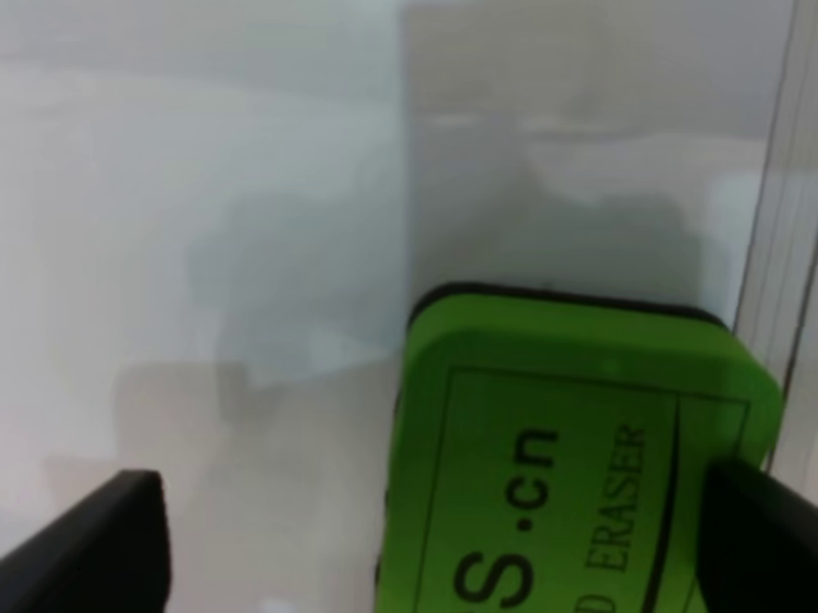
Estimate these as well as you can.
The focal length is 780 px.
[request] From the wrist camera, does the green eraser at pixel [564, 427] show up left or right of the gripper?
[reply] Looks like right.
